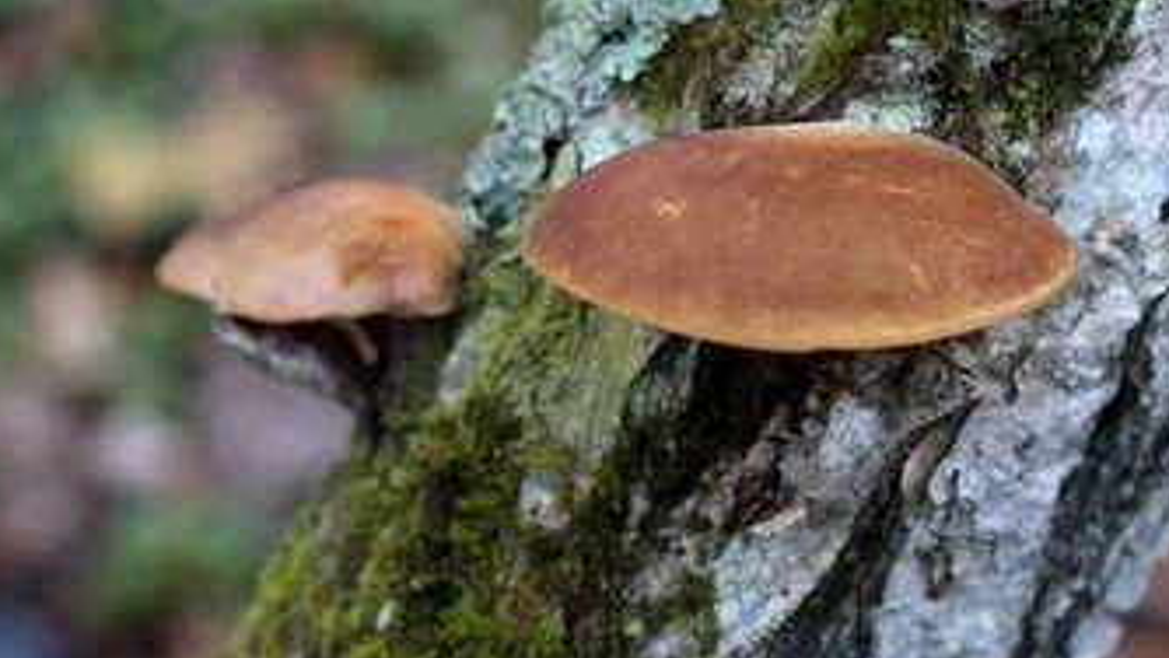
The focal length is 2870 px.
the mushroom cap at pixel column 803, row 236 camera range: 0.435 metres
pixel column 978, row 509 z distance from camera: 0.462 metres
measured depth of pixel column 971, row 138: 0.457 metres
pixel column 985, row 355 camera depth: 0.457 metres
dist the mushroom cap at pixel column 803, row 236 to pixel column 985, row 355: 0.042 metres
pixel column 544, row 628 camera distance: 0.475 metres
